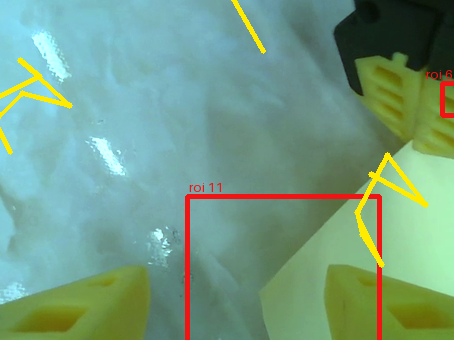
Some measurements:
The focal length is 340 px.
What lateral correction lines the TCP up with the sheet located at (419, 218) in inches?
right 3.4
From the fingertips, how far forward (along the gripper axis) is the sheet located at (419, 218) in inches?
2.4
